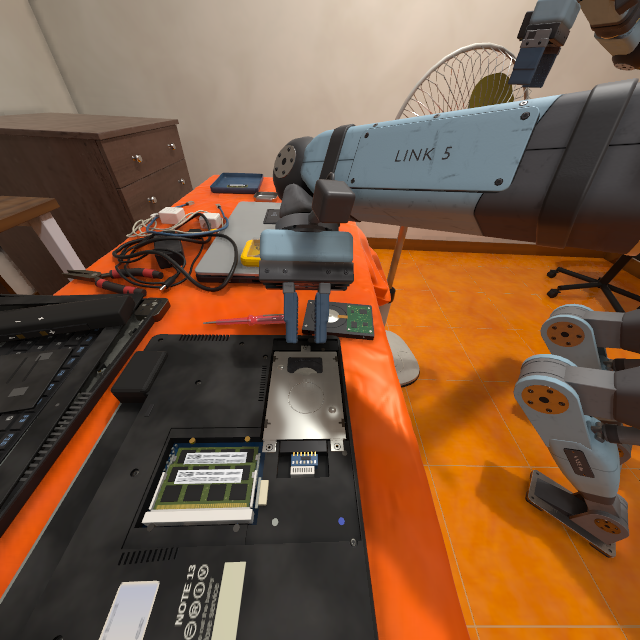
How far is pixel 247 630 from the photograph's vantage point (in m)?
0.14

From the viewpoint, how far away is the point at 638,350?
2.466ft

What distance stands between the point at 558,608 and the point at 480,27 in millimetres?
2508

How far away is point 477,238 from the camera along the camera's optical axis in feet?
7.30

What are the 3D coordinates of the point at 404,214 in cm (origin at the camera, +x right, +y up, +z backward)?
(6.7, 8.4, -20.6)

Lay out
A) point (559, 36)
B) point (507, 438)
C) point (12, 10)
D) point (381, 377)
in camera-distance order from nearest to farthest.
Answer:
point (381, 377) < point (559, 36) < point (507, 438) < point (12, 10)

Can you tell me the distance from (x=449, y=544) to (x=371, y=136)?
1.06 metres

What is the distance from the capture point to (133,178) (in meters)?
1.17

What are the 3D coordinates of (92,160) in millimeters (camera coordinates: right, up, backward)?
(-905, 634, -1029)

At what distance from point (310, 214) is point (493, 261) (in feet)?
8.14

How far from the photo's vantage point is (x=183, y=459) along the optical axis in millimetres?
214

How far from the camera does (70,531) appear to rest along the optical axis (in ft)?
0.60

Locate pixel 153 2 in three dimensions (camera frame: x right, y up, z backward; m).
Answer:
(-0.883, 1.684, -1.372)

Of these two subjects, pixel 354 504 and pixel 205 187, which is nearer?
pixel 354 504

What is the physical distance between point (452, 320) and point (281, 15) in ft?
6.39

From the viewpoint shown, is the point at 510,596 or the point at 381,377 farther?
the point at 510,596

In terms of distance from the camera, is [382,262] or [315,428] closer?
[315,428]

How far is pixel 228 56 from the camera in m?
1.50

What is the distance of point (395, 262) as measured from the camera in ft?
3.29

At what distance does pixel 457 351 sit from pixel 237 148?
193.3cm

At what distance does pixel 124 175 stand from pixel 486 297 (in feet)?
7.05

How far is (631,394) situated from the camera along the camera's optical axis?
1.818ft

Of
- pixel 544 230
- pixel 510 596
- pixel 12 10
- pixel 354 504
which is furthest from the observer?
pixel 12 10
